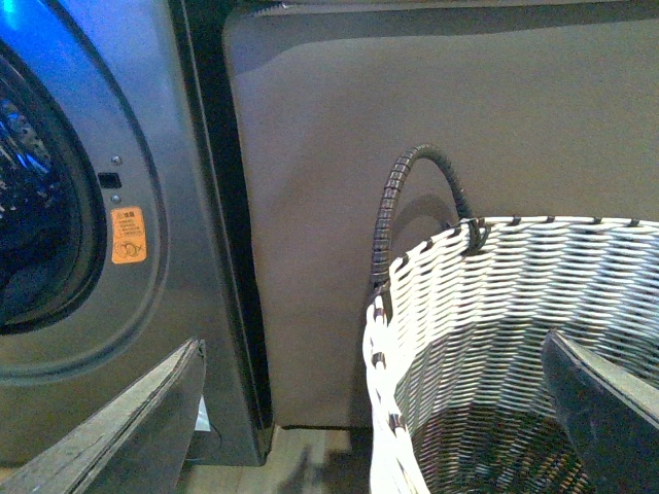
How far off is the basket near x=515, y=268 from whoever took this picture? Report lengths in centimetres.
39.0
